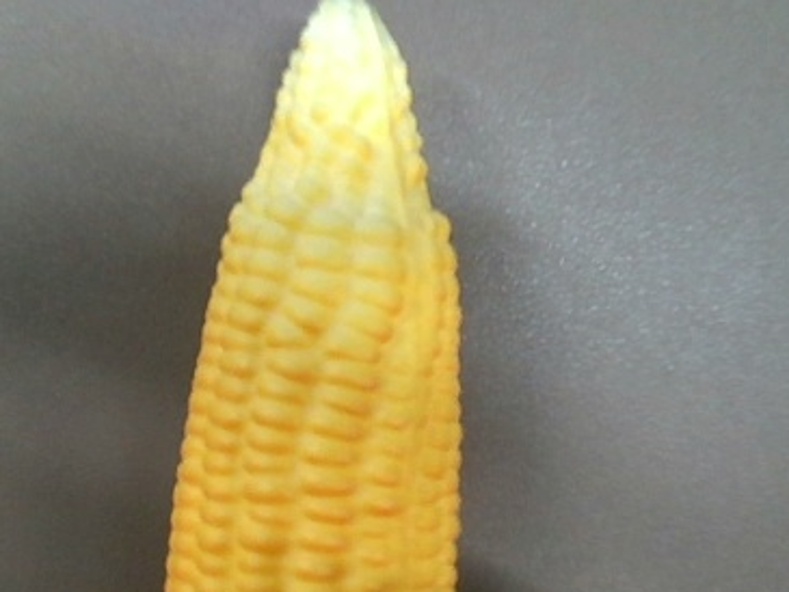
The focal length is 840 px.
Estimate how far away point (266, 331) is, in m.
0.119
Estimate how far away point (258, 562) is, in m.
0.120
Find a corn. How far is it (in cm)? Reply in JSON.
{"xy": [316, 480], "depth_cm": 11.8}
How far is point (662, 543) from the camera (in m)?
0.155
